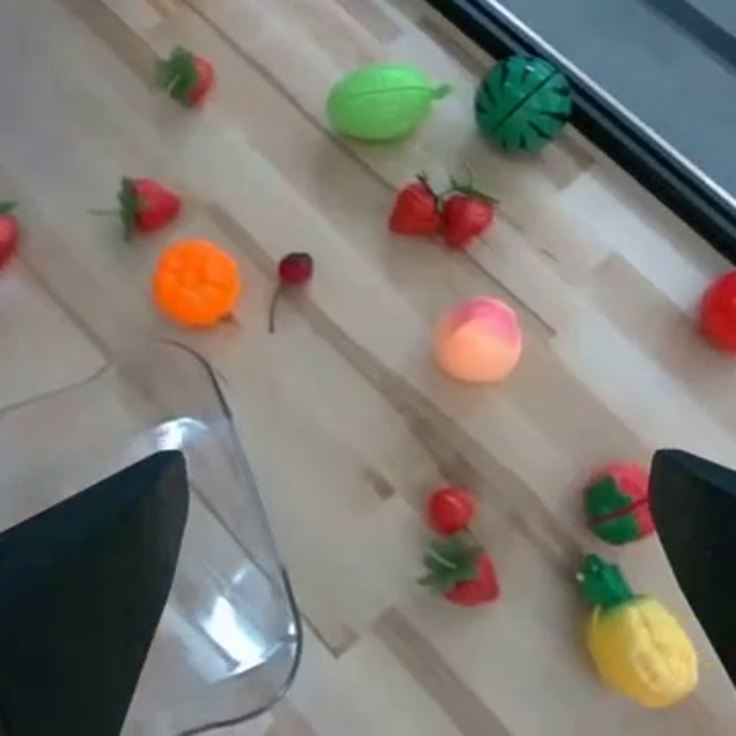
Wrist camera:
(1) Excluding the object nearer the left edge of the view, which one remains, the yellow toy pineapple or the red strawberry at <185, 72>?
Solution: the yellow toy pineapple
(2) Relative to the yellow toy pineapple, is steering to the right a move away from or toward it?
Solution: toward
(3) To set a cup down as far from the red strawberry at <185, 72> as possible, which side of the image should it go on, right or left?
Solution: right
